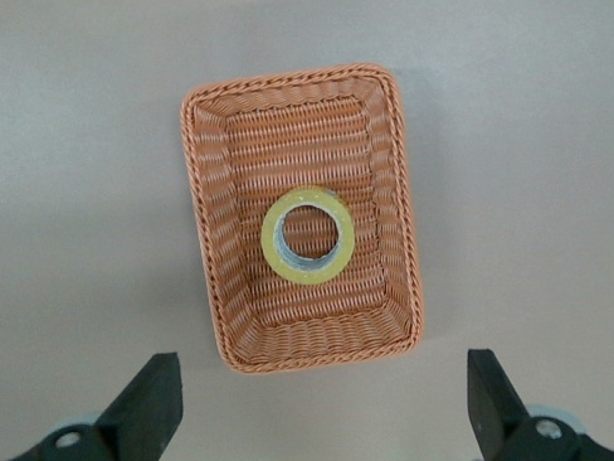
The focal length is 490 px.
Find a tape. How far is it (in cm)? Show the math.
Pixel: (298, 268)
Endpoints: (307, 187), (307, 284)
Span in pixels = 284 - 187 = 97 px
Actual span ≈ 11.6 cm
Depth = focal length × actual span / span in pixels = 490 × 11.6 / 97 = 58.6 cm
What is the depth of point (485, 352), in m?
0.141
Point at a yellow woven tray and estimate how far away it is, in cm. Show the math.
Pixel: (268, 135)
Endpoints: (285, 74), (325, 365)
Span in pixels = √((325 - 285)² + (365 - 74)²) = 294 px
Actual span ≈ 34.1 cm
Depth = focal length × actual span / span in pixels = 490 × 34.1 / 294 = 56.8 cm
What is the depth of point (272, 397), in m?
0.643
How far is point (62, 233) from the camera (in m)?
0.611
